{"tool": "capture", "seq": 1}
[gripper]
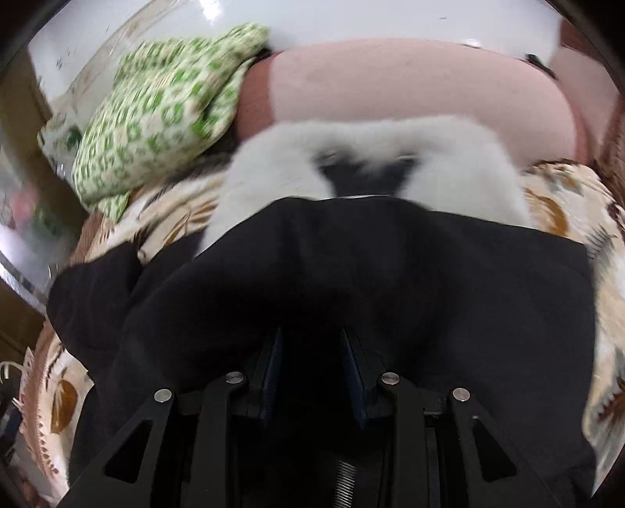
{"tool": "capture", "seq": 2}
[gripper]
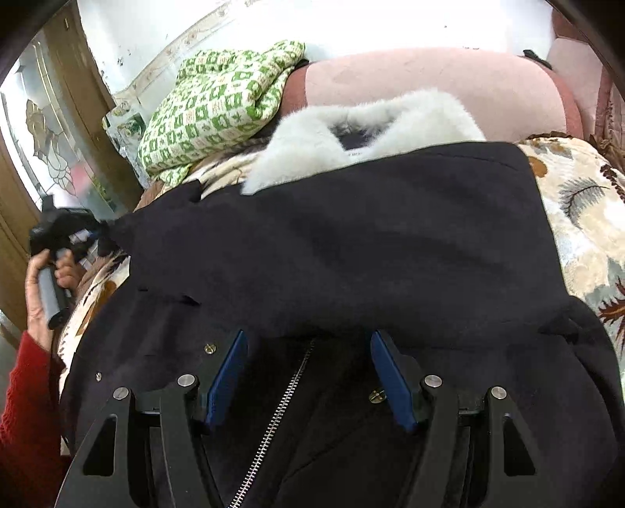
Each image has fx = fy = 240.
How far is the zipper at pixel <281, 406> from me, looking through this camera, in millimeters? 126 millimeters
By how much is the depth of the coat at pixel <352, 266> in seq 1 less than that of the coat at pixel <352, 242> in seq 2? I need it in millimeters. 34 millimeters
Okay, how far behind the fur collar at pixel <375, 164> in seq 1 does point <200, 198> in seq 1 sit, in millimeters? 127 millimeters
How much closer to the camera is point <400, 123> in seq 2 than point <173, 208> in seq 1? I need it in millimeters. 118 millimeters
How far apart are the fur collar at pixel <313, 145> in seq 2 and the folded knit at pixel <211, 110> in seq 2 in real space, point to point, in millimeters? 307 millimeters
